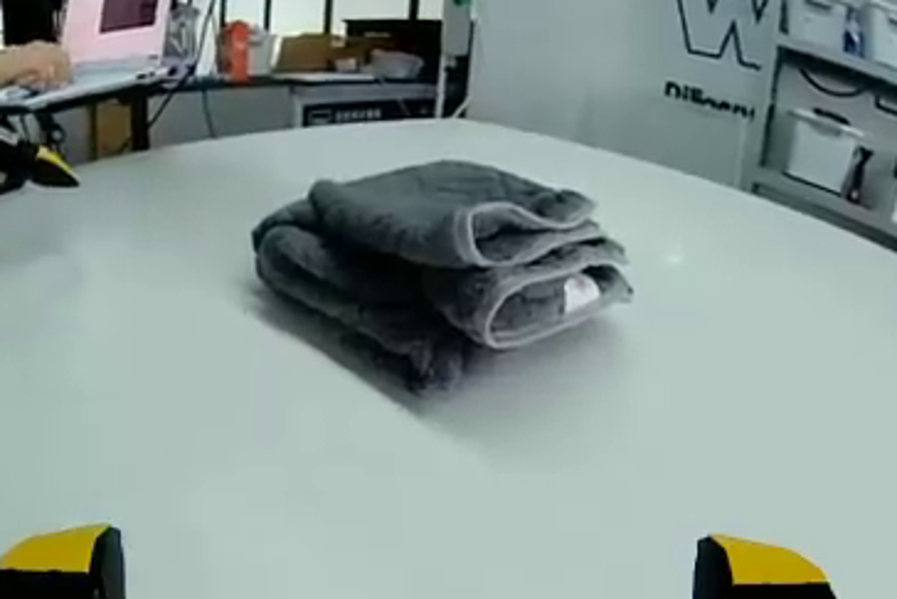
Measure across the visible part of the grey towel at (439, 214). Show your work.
Physical size ≈ 16.5 cm
Edges: (314, 214), (590, 214)
Apparent size = 590 − 314 = 276 px
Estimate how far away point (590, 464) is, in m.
0.21
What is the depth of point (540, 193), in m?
0.32
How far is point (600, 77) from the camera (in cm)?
236.2
